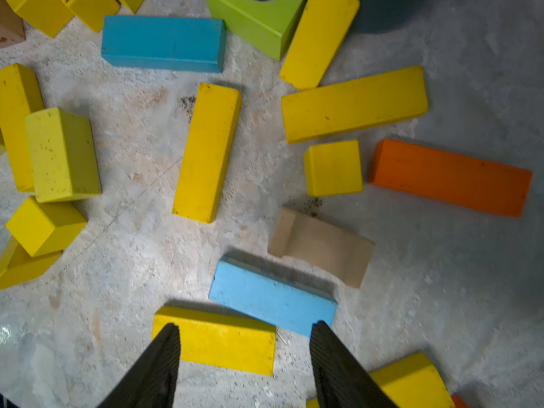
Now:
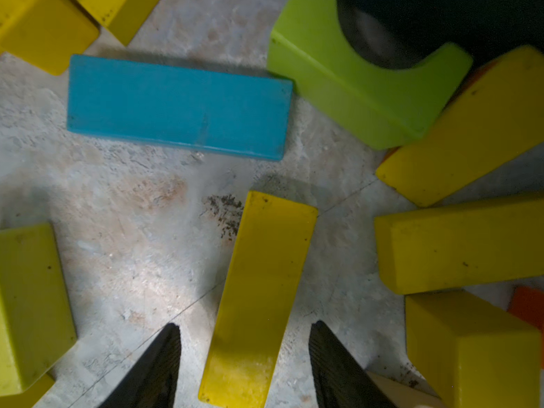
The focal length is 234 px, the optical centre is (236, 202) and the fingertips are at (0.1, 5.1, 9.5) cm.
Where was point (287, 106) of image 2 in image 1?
[220, 33]
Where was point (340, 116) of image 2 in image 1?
[252, 39]
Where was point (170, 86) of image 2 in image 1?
[157, 29]
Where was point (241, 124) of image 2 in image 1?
[195, 46]
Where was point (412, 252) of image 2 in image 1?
[295, 113]
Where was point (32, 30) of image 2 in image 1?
[86, 2]
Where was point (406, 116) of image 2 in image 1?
[276, 26]
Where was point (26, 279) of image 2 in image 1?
[76, 141]
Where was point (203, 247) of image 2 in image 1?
[178, 129]
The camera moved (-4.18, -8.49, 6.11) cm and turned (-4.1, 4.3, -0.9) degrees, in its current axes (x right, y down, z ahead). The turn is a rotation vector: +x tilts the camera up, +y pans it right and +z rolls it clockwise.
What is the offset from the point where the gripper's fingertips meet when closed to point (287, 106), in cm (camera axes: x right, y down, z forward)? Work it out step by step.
Same point in image 1: (220, 33)
Lens distortion: small, but non-square pixels can throw off triangulation
Depth ≈ 9.2 cm
Right of the camera ≈ 2.0 cm
Down from the camera ≈ -3.5 cm
From the fingertips = (right, down, depth) − fingertips = (2.0, -3.5, 9.2) − (0.1, 5.1, 9.5) = (1.9, -8.6, -0.3) cm
Would the fingertips close on that exact spot? no
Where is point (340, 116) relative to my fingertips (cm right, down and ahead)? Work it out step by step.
Same point in image 1: (252, 39)
Lens distortion: small, but non-square pixels can throw off triangulation
Depth ≈ 9.6 cm
Right of the camera ≈ 4.2 cm
Down from the camera ≈ -3.3 cm
From the fingertips = (right, down, depth) − fingertips = (4.2, -3.3, 9.6) − (0.1, 5.1, 9.5) = (4.1, -8.4, 0.1) cm
Would the fingertips close on that exact spot? no
